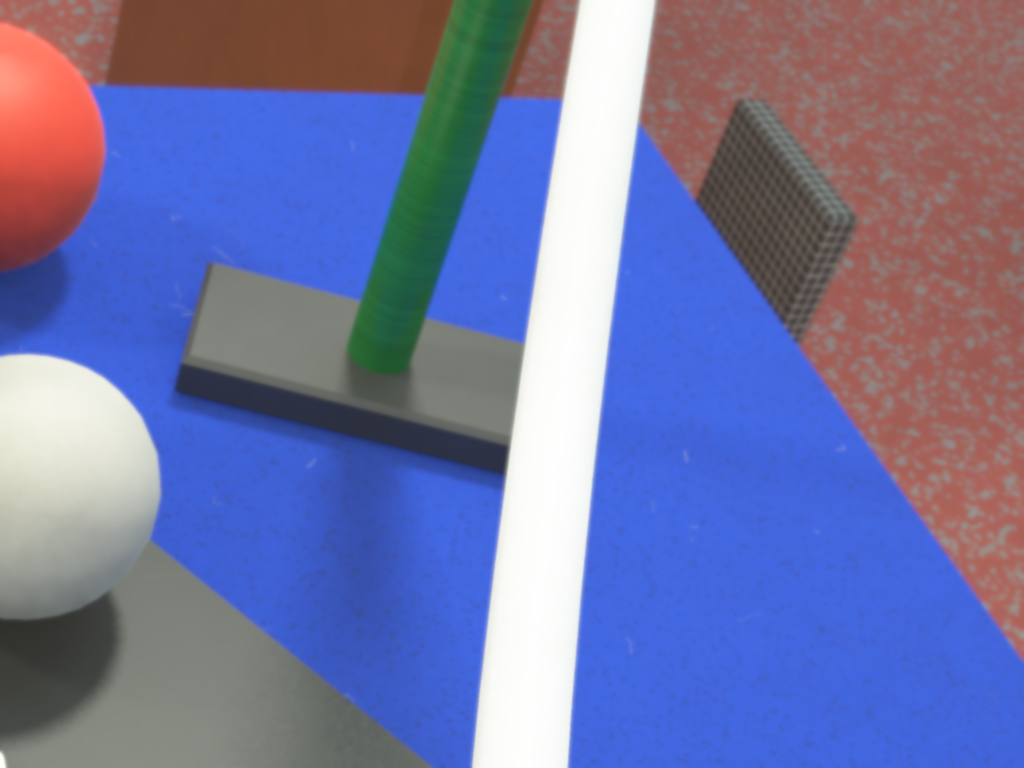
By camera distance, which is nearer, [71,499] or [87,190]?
[71,499]

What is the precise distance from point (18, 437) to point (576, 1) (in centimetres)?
241.9

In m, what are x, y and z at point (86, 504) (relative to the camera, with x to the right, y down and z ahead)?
(-0.102, 0.029, 0.515)

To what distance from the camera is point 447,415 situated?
643mm

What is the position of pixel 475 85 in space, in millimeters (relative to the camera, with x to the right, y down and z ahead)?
(-10, -82, 587)

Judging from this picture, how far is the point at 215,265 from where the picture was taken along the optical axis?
2.189 ft

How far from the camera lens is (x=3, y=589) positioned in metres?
0.517

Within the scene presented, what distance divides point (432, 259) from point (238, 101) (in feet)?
0.583

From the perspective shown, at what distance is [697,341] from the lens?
2.425ft

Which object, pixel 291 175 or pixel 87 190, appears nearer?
pixel 87 190

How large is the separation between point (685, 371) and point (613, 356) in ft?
0.084

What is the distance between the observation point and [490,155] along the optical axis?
793 millimetres

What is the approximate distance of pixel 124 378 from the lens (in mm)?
637

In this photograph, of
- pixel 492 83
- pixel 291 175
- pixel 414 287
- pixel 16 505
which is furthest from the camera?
pixel 291 175

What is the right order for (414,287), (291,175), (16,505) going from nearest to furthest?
(16,505) → (414,287) → (291,175)

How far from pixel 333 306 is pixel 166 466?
0.280 feet

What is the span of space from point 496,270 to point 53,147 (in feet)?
0.580

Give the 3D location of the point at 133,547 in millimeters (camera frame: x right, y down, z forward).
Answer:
(-94, 41, 532)

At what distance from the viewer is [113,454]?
1.711 feet

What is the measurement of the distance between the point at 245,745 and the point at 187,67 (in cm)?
145.7

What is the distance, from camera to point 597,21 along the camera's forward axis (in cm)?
35.5

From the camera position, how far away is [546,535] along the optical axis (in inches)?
11.76

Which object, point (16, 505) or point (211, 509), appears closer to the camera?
point (16, 505)
